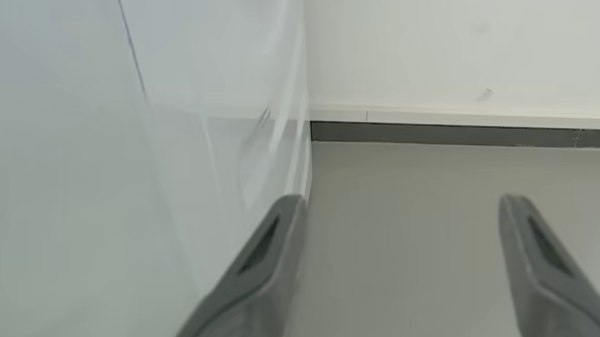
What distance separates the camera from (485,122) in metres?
0.834

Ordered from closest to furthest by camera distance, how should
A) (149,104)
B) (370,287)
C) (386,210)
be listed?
(149,104) < (370,287) < (386,210)

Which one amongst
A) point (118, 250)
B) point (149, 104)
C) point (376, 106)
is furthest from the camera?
point (376, 106)

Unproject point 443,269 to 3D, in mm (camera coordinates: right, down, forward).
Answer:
(198, 140, 661)

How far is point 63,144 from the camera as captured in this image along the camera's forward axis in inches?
8.94

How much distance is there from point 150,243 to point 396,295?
442mm

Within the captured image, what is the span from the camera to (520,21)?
738 mm

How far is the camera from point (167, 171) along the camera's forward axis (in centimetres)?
23.5

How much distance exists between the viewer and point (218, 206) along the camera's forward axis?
0.309 metres

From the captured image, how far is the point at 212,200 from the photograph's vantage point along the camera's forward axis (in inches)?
11.69

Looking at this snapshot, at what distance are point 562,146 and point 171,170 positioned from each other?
0.827 meters

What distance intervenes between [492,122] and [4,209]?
75.5 cm

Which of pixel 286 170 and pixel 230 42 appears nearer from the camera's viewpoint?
pixel 230 42

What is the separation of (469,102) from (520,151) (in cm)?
14.2

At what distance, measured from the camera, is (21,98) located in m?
0.215

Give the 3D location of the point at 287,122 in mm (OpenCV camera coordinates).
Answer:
(-13, -55, 585)

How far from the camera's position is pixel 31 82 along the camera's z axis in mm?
210

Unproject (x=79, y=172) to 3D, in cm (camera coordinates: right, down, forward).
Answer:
(-9.5, 0.2, 23.6)

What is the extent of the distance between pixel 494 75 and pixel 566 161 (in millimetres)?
215

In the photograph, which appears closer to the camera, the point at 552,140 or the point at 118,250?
the point at 118,250

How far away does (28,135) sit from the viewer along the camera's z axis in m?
0.227

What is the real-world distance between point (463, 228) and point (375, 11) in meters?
0.369

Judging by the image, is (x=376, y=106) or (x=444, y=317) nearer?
(x=444, y=317)
